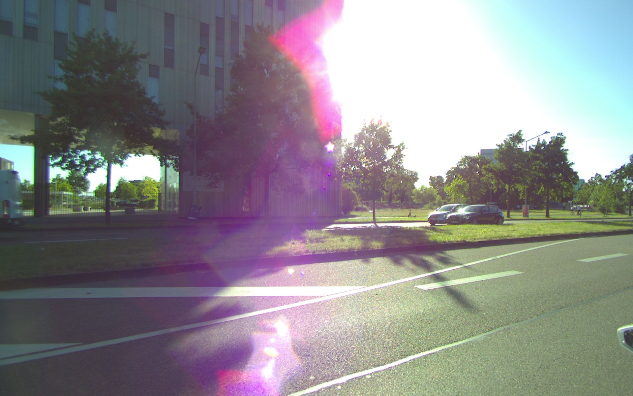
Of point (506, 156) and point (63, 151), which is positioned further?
point (506, 156)

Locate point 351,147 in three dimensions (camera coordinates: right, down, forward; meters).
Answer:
(2.65, -4.18, 26.73)

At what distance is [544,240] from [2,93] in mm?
31594

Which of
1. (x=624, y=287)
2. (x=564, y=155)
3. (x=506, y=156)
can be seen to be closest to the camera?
(x=624, y=287)

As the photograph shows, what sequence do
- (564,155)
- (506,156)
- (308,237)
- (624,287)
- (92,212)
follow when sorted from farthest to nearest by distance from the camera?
(564,155) > (506,156) > (92,212) > (308,237) > (624,287)

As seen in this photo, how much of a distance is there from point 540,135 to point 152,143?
1861 inches

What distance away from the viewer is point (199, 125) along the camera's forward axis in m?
23.0

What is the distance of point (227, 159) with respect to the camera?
71.3 feet

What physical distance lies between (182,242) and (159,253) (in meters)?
1.71

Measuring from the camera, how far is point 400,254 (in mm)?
8331

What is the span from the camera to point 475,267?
23.2 feet

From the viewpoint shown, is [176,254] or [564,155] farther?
[564,155]

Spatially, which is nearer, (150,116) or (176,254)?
(176,254)

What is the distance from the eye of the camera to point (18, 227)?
1154 centimetres

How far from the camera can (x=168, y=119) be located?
70.9ft

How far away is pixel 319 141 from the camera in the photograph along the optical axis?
22.4 m

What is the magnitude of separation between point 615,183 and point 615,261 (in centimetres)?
7217

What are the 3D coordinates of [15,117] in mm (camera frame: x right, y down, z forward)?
(-22506, -5922, 24094)

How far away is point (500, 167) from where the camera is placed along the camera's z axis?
37.9m

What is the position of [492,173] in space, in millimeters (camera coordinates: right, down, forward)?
(20763, -3103, 38750)

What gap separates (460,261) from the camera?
7636 mm

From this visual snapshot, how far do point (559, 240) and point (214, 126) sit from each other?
19.1 m

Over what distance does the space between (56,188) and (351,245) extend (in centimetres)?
1165
